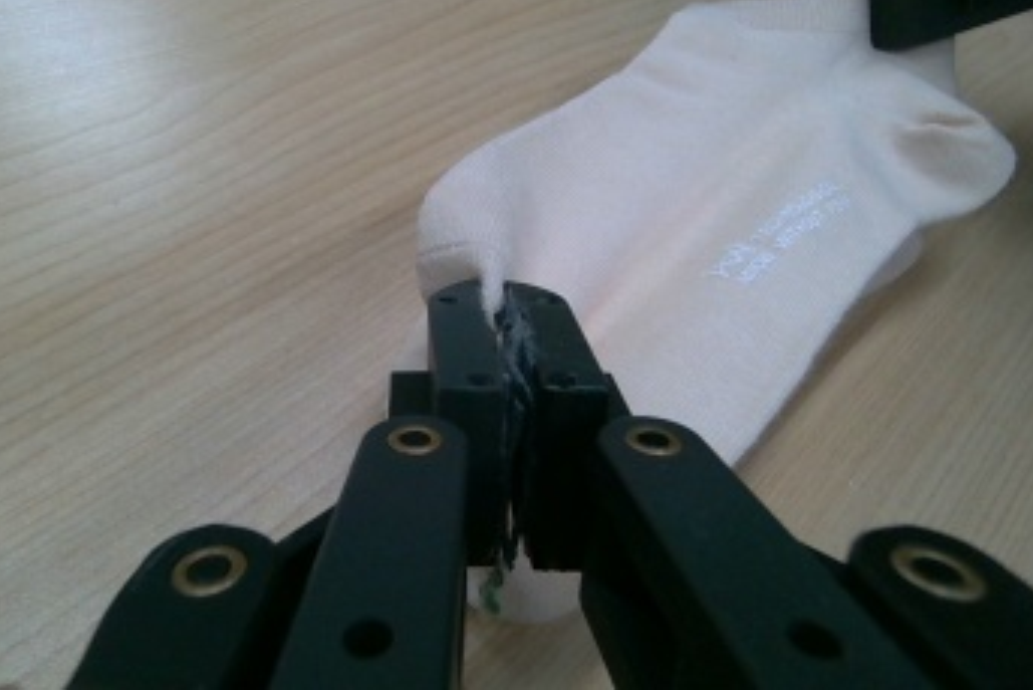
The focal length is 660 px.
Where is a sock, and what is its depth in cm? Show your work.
Position in the image: (712, 200)
Endpoints: (602, 85), (840, 316)
Span in the image = √((840 − 602)² + (316 − 85)²) = 332 px
Physical span ≈ 7.5 cm
Distance from the camera = focal length × physical span ÷ span in the image = 660 × 7.5 ÷ 332 = 14.9 cm
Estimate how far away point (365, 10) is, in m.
0.224
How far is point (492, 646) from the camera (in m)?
0.116
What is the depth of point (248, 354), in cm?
14.6
